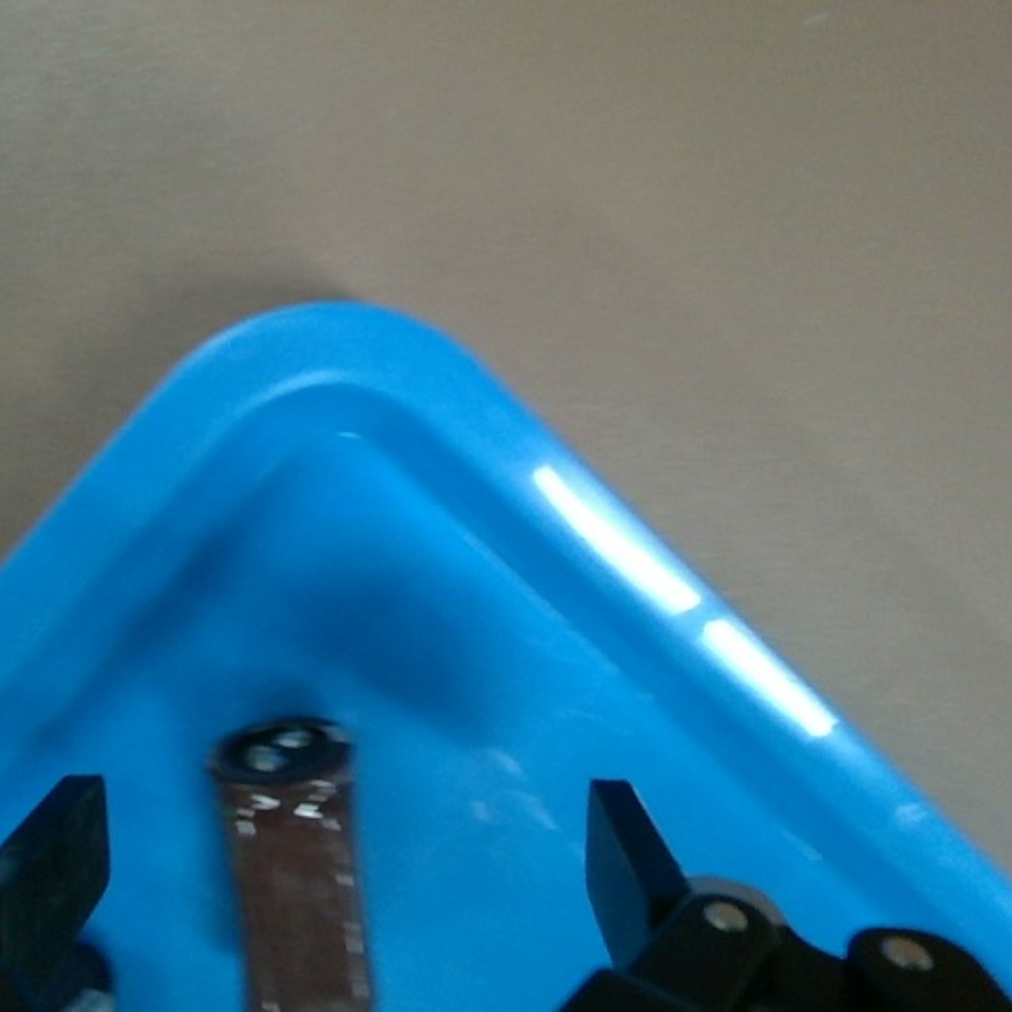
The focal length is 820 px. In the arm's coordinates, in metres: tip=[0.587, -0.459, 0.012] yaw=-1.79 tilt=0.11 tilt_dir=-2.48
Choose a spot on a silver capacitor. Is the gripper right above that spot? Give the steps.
Silver capacitor: at (292, 873)
Spot straight below the gripper: (347, 823)
Offset right in the picture ≈ -0.010 m
Offset up in the picture ≈ -0.004 m
Picture right, in the arm's axes = (cos(yaw), sin(yaw)) = (cos(-1.79), sin(-1.79)) = (-0.217, -0.976)
Picture up, in the arm's axes = (-sin(yaw), cos(yaw)) = (0.976, -0.217)
Move = offset right × picture right + offset up × picture up = -0.010 × (-0.217, -0.976) + (-0.004) × (0.976, -0.217) = (-0.002, 0.011) m
Goal = tip + move = (0.587, -0.459) + (-0.002, 0.011) = (0.585, -0.448) m
Length of the move = √((-0.002)² + 0.011²) = 0.011 m
Lined up (within 0.02 m)? 0.011 < 0.02, so yes
